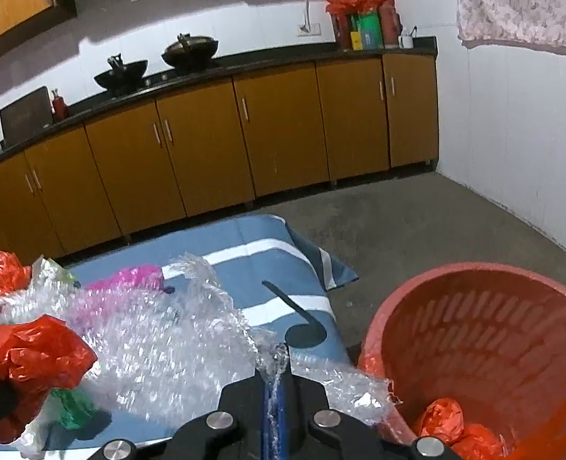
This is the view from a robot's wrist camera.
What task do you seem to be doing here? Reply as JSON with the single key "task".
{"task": "moving plastic bags from the table into the basket"}
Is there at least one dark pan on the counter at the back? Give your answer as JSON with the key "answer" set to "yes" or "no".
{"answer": "yes"}
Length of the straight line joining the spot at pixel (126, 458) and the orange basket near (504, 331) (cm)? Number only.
42.4
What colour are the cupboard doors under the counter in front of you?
The cupboard doors are brown.
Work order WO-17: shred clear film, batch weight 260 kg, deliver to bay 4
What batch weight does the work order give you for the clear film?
The work order gives a batch weight of 260 kg.
